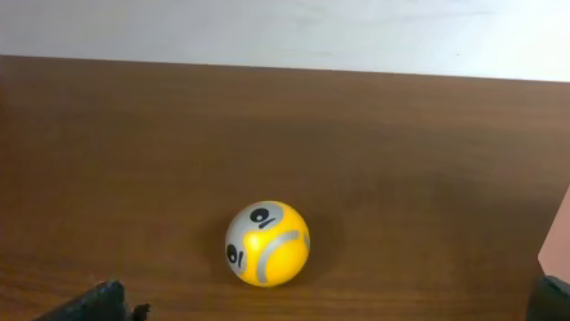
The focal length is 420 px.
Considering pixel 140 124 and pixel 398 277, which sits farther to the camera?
pixel 140 124

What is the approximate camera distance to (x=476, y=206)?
0.359 metres

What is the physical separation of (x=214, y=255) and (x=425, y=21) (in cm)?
42.4

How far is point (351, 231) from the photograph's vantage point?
1.125ft

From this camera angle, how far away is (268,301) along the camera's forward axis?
0.962 ft

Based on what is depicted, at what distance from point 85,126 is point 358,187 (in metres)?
0.320

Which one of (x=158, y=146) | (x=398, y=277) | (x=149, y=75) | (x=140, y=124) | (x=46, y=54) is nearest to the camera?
(x=398, y=277)

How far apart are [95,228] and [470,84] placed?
49.1 centimetres

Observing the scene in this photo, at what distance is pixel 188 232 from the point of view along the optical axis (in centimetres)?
35.2

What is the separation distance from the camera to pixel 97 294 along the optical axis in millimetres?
89

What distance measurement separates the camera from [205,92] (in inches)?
22.19

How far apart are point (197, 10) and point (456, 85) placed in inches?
14.94

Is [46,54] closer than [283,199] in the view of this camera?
No

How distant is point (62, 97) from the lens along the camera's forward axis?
0.564 meters

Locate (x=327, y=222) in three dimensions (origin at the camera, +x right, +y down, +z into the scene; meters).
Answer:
(0.037, 0.052, 0.353)

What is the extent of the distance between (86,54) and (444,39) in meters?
0.534

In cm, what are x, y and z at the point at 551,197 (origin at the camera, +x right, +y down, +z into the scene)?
(24.7, 3.5, 36.2)

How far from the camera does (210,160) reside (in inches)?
17.18

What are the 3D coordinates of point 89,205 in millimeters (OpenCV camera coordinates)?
(-169, 39, 387)

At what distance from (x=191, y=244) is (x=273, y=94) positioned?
0.269 m

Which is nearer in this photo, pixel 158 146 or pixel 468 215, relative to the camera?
pixel 468 215

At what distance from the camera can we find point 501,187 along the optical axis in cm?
37.9

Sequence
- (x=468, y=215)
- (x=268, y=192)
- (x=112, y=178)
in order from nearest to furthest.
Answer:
1. (x=468, y=215)
2. (x=268, y=192)
3. (x=112, y=178)
